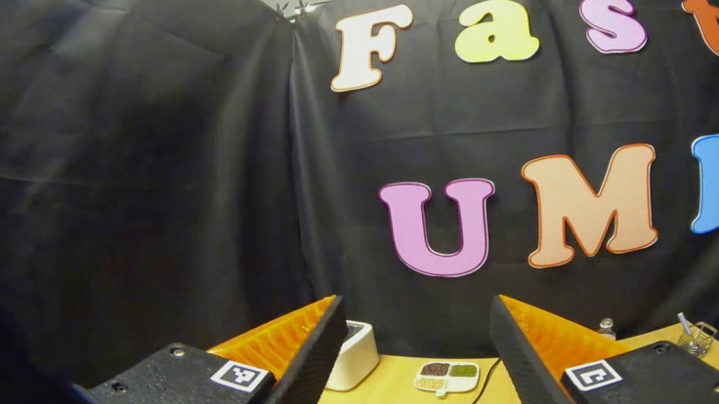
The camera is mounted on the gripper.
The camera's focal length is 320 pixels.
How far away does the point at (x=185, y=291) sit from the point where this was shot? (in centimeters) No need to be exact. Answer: About 63 centimeters
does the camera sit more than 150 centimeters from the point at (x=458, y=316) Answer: No
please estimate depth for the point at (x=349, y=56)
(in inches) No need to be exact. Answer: About 40 inches
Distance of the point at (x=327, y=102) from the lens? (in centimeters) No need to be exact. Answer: About 104 centimeters
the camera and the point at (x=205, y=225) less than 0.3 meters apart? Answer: No
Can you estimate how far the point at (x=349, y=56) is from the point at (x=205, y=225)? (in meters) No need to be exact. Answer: About 0.81 meters
